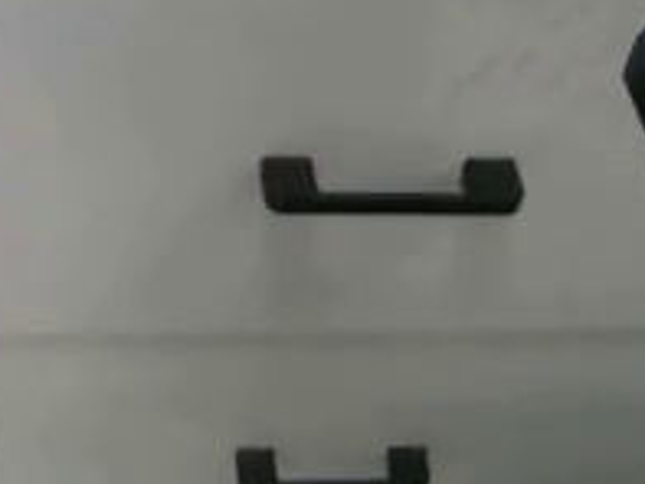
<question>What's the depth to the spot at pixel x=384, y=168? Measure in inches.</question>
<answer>16.9 in</answer>
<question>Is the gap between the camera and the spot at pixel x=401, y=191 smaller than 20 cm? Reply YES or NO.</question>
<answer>NO</answer>
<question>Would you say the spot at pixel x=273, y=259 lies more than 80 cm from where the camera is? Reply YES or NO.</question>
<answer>NO</answer>
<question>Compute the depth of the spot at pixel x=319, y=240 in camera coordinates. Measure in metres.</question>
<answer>0.458 m</answer>
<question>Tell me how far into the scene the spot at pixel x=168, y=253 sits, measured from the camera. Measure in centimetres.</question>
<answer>45.2 cm</answer>
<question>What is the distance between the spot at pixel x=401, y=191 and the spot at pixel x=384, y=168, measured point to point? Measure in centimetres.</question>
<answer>1.5 cm</answer>
